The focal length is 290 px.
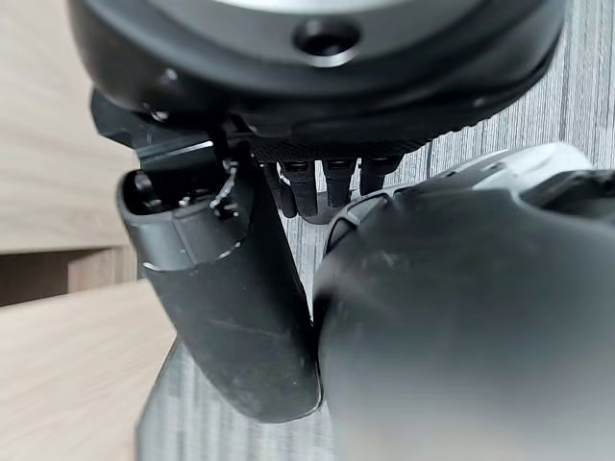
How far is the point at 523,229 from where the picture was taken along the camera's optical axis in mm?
64

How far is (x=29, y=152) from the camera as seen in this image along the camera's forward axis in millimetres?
392

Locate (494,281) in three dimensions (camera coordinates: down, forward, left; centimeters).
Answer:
(0.9, 6.2, -4.0)

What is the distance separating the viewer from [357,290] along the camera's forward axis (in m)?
0.09

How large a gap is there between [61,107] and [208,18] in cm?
55.6

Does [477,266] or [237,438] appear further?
[237,438]

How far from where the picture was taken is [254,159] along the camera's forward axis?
6.1 cm

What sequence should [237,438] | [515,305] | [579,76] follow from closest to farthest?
[515,305] < [579,76] < [237,438]

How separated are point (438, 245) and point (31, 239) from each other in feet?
1.72

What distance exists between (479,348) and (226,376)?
0.199 feet

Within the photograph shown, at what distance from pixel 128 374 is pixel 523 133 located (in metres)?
0.96

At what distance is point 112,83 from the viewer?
0.04 meters

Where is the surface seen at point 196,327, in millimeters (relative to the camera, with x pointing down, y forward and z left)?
(21, 71, 26)

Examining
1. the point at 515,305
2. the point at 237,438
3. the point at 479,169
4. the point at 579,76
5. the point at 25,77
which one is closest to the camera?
the point at 515,305

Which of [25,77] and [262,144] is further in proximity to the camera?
[25,77]

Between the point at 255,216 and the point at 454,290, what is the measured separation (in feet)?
0.16

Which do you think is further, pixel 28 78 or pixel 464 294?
pixel 28 78

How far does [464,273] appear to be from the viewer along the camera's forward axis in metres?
0.07

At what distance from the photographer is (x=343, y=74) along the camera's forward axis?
42 millimetres

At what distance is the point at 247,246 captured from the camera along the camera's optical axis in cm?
6.3

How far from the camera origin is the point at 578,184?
0.07 metres

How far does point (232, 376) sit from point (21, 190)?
0.48 m

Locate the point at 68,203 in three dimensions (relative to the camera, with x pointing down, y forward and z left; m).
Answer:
(-0.057, 0.456, 0.368)
